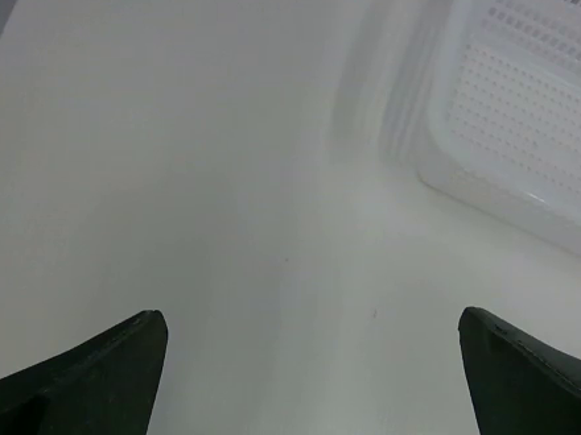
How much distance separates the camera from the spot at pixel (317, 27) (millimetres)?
508 mm
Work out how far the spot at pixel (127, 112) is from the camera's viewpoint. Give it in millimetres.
433 mm
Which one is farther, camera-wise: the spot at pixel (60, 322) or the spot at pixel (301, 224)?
The spot at pixel (301, 224)
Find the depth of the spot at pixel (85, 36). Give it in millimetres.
449 mm
